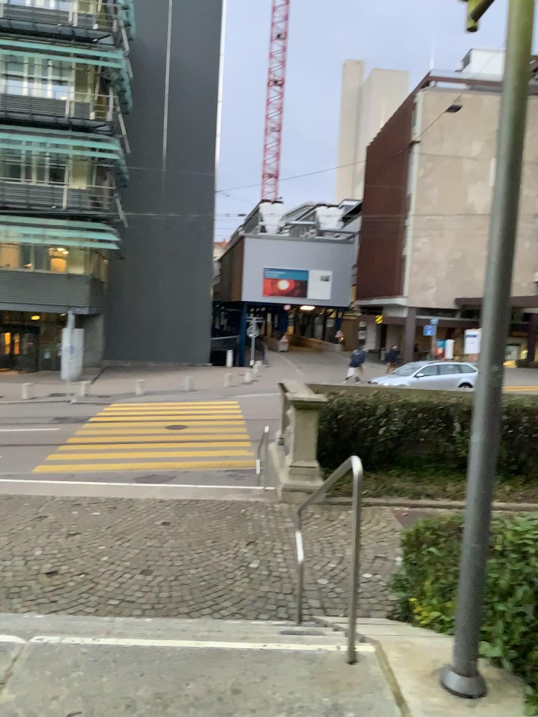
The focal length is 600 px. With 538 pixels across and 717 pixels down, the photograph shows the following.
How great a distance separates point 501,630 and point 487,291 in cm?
174

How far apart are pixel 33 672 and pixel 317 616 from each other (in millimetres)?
2545

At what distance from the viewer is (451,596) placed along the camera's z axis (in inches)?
149

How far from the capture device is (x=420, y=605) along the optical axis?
386cm

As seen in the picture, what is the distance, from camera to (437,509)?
177 inches

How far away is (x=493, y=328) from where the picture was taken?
256 centimetres

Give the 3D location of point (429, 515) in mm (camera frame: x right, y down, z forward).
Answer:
(1217, 1247, 4512)

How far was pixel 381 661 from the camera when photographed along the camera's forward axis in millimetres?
2869

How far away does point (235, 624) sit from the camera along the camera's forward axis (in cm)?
321

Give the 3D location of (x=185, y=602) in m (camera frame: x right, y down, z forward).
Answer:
(-0.61, 1.84, 4.35)

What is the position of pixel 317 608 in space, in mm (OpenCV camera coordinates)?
(386, 2038, 4723)

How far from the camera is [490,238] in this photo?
2553 millimetres

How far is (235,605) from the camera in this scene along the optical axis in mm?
4504

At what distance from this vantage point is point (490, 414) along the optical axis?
8.49 ft
